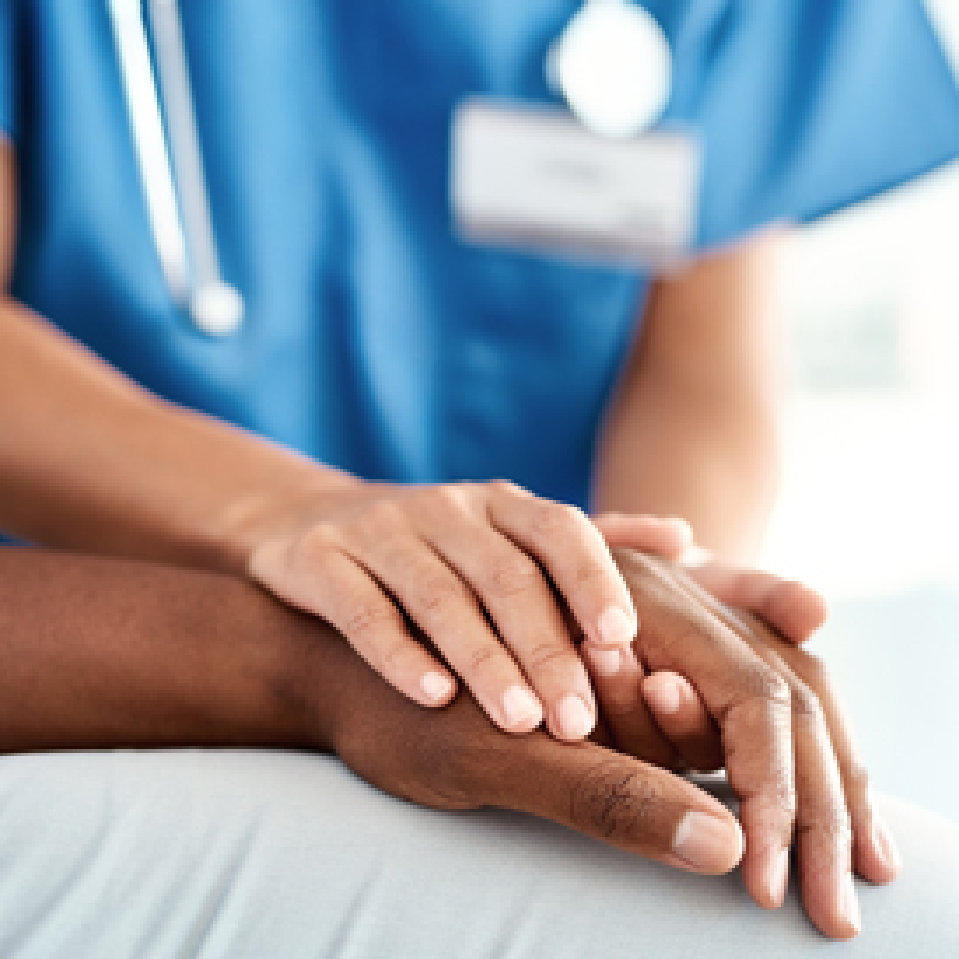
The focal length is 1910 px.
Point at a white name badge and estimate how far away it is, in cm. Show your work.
Pixel: (572, 187)
Opposite edges: (453, 159), (694, 211)
Size in the image = √((694 - 453)² + (211 - 159)²) = 247 px
True size ≈ 8.0 cm
Distance = focal length · true size / size in the image = 1910 · 8.0 / 247 = 61.9 cm
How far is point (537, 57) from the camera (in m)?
0.615
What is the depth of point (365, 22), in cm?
59.1
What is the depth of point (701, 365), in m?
0.665
